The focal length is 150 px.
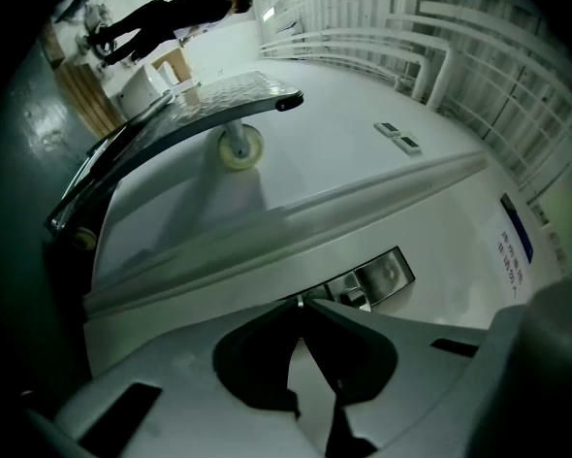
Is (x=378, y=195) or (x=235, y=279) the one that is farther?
(x=378, y=195)

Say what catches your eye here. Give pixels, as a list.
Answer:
- key (301, 303)

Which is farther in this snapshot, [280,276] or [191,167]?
[191,167]

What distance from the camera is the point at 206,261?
10.72 inches

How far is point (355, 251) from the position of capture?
0.230m

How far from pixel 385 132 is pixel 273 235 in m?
0.558

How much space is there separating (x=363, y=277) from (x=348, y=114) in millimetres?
652

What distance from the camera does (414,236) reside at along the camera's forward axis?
0.740 feet

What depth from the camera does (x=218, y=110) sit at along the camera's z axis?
8.72 inches

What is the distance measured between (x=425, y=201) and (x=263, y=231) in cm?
36.8

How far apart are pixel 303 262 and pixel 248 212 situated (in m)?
0.171

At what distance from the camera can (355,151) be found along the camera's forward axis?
15.04 inches

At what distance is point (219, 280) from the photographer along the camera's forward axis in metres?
0.249

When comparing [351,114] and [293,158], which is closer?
[293,158]

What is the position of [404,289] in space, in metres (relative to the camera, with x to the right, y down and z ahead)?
(0.198, 0.103, 0.192)

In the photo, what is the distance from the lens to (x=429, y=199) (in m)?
0.250

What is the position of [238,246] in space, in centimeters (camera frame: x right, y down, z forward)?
(-9.3, 3.5, 27.7)

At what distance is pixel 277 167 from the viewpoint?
0.388 meters
